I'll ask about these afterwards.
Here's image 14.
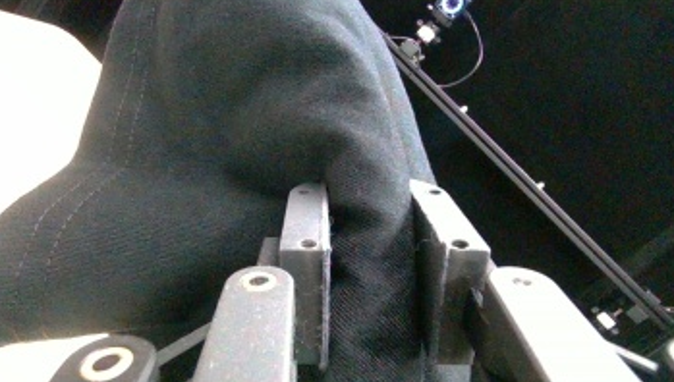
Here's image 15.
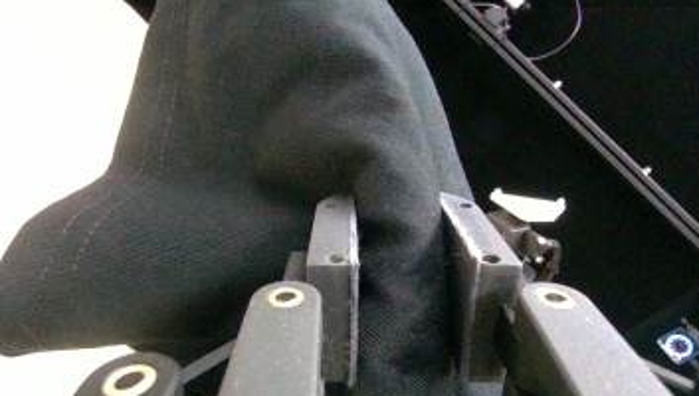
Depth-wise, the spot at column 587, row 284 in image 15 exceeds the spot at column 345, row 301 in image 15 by 107.4cm.
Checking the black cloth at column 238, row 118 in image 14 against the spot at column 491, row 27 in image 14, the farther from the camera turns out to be the spot at column 491, row 27 in image 14.
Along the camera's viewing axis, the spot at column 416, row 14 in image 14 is 120.4cm out.
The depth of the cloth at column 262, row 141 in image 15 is 12.3cm.
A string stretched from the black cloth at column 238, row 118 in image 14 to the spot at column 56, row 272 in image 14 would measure 5.9cm.
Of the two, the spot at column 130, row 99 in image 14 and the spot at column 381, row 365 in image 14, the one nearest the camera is the spot at column 381, row 365 in image 14.
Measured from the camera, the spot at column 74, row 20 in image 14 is 144.3cm away.
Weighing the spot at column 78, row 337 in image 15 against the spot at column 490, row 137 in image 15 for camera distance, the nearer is the spot at column 78, row 337 in image 15.
